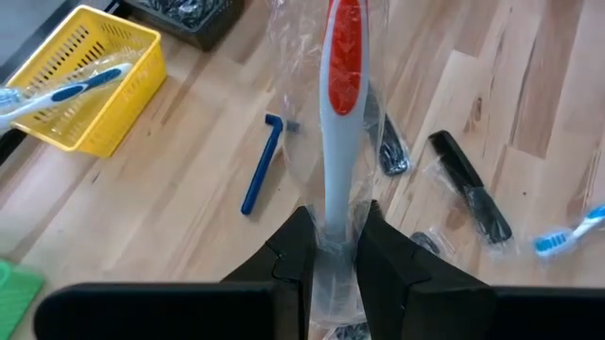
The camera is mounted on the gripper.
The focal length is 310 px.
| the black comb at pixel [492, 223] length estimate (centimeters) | 12.7 |
